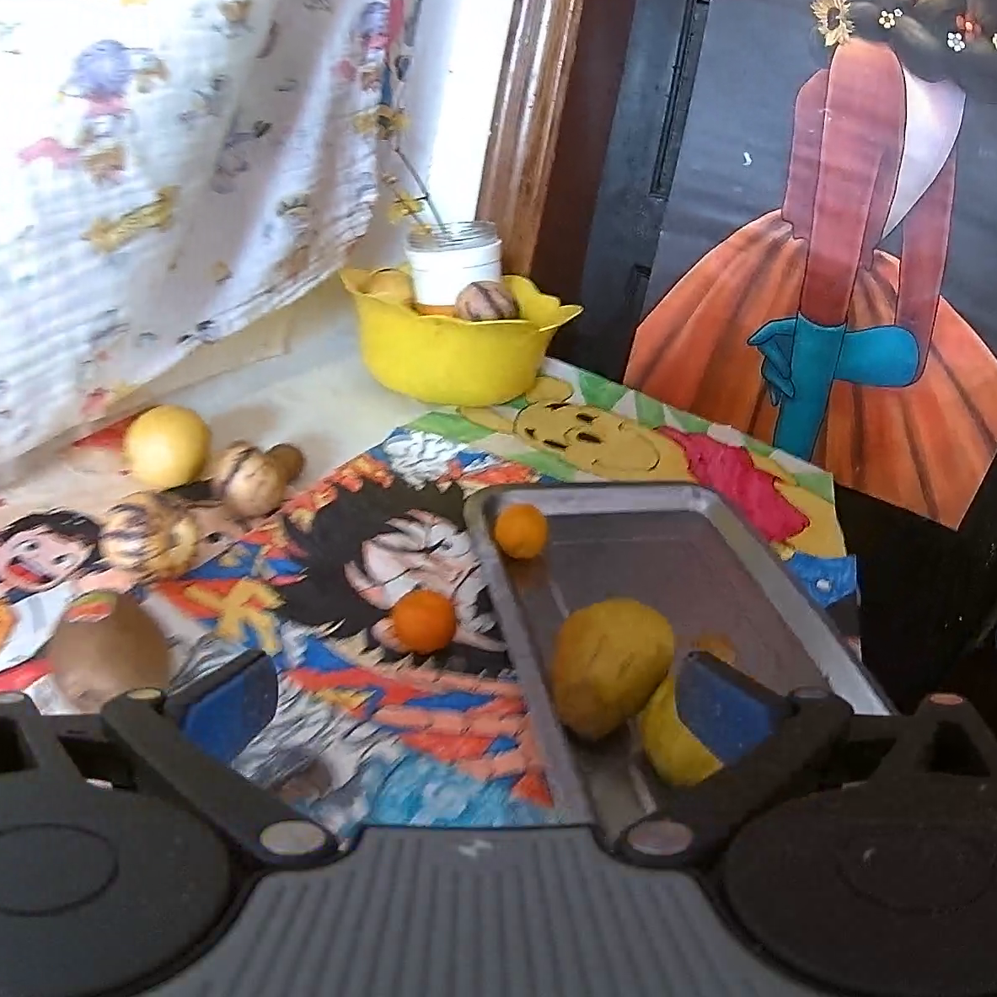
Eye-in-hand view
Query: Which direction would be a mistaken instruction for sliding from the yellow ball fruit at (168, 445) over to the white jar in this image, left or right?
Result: left
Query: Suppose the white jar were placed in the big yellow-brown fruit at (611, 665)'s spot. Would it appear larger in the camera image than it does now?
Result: yes
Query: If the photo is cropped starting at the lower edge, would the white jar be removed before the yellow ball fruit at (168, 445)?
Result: no
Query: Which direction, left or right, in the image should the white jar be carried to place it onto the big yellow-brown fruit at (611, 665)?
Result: right
